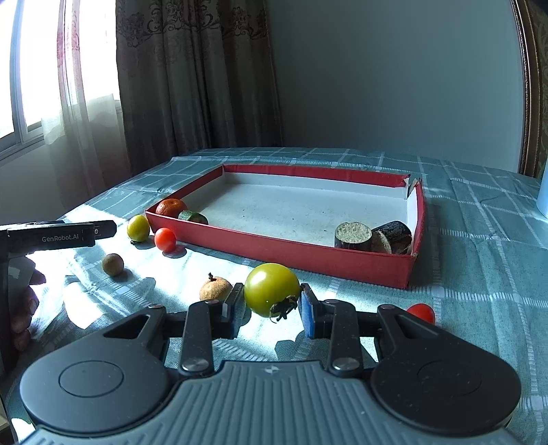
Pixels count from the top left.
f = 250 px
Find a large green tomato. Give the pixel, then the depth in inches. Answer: (x=272, y=289), 5 inches
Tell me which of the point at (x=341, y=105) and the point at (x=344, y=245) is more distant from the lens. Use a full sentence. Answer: Comparing the point at (x=344, y=245) and the point at (x=341, y=105), the more distant object is the point at (x=341, y=105).
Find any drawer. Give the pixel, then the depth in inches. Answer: I can't find the drawer in this picture.
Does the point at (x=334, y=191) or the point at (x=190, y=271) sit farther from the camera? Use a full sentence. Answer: For the point at (x=334, y=191) versus the point at (x=190, y=271), the deeper object is the point at (x=334, y=191).
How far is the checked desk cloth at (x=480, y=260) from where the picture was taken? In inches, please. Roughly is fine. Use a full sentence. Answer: From the viewpoint of this photo, the checked desk cloth at (x=480, y=260) is 8 inches away.
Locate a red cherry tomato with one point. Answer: (x=165, y=239)
